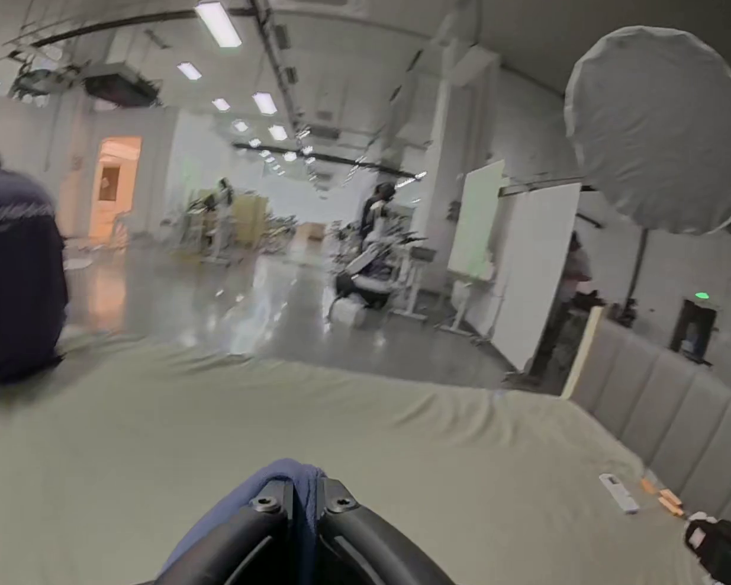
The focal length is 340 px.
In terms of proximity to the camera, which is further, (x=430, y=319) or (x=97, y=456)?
(x=430, y=319)

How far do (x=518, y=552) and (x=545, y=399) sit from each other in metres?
0.832

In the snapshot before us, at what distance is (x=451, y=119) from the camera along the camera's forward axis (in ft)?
18.951

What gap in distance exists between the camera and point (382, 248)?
13.399 ft

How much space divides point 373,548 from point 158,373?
2.773 feet

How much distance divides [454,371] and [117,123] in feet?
25.272

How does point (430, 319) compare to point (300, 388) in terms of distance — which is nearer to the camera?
point (300, 388)

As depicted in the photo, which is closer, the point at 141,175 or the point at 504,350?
the point at 504,350

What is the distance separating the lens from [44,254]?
0.550 metres

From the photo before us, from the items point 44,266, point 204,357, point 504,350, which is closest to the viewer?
point 44,266

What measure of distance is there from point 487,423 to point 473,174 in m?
4.327

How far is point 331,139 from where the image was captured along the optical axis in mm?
7431

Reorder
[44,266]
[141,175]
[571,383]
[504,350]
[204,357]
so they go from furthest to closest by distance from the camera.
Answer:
[141,175], [504,350], [571,383], [204,357], [44,266]

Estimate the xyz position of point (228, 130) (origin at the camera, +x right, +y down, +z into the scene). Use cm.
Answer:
(-302.2, -391.6, 695.9)

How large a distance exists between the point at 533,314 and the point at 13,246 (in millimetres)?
3387

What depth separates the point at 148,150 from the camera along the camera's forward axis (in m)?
5.572

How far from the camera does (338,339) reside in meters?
2.856

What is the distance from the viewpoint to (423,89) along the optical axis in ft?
21.003

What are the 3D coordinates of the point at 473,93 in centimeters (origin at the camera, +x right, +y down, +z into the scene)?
(218.2, -381.9, 569.2)

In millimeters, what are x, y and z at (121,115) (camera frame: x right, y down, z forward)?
(-4879, -4015, 5266)

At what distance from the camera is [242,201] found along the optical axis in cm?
651.0

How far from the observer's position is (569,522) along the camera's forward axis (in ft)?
1.682

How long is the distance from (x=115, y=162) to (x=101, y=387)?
740.8cm
